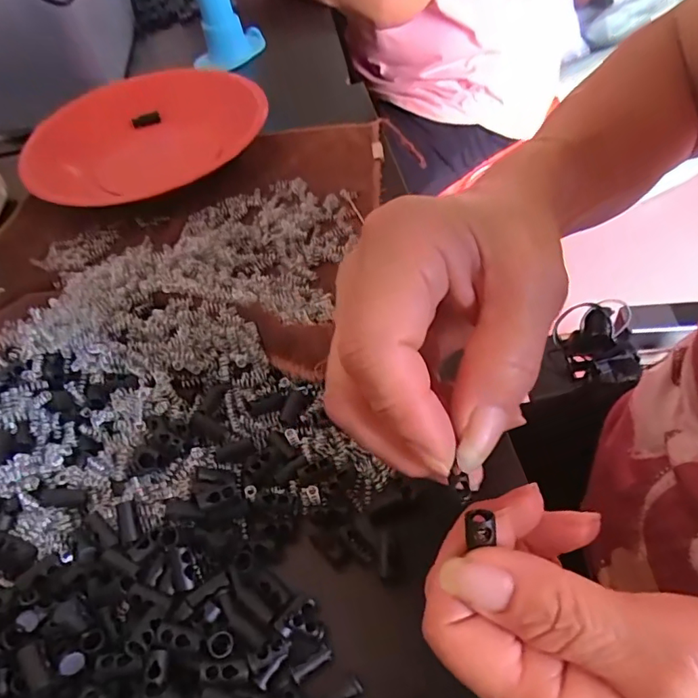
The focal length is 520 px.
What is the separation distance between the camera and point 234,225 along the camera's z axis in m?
0.381

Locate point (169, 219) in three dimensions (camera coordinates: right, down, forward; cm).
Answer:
(-13.3, -9.5, 40.4)

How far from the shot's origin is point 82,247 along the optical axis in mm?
397

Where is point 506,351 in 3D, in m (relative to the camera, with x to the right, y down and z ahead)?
(0.047, 0.001, 0.154)

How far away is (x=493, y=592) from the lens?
141 mm

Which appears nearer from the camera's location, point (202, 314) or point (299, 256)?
point (202, 314)

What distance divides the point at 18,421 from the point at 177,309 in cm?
9.9

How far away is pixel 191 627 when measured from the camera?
211mm

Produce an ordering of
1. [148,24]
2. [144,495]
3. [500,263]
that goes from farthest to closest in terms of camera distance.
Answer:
[148,24]
[144,495]
[500,263]

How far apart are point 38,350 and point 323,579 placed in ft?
0.661

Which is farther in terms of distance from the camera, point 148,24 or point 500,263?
point 148,24

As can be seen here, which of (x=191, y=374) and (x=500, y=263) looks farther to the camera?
(x=191, y=374)

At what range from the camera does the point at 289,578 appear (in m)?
0.230

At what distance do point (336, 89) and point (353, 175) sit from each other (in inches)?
11.09

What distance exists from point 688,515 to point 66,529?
1.088 feet

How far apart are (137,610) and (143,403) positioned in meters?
0.109

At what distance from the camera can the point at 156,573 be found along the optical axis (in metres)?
0.231

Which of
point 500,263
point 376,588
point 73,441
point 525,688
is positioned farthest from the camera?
point 73,441

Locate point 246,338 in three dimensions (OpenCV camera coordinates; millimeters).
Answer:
(-56, -5, 292)

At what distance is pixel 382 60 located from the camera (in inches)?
33.78

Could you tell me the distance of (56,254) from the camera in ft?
1.294

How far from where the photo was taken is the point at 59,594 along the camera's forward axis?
23.0 cm

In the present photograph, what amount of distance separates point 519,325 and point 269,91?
0.561 metres
